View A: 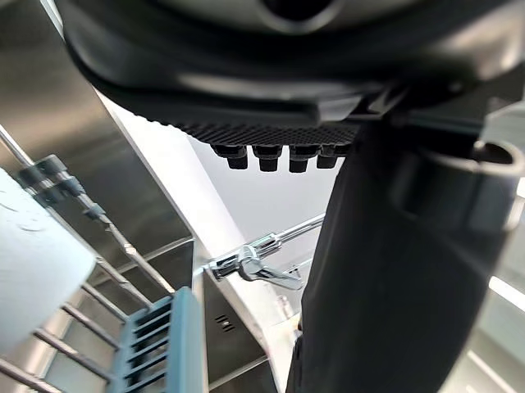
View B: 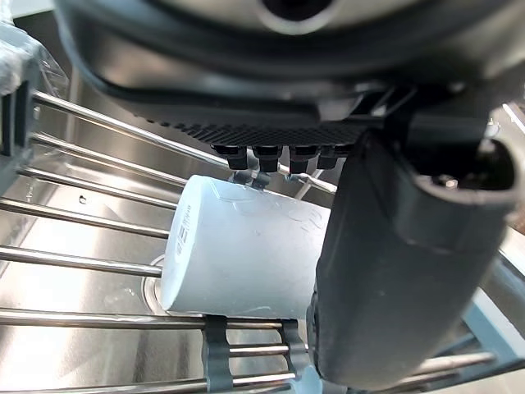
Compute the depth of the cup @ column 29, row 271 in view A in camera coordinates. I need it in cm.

11.6

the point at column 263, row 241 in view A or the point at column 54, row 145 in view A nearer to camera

point at column 54, row 145 in view A

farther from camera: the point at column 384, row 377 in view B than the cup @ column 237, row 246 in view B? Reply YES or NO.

NO.

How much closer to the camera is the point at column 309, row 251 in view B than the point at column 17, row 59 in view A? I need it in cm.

12.9

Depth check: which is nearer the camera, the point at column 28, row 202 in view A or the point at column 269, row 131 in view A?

point at column 269, row 131 in view A

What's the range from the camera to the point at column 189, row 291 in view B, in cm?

10.0

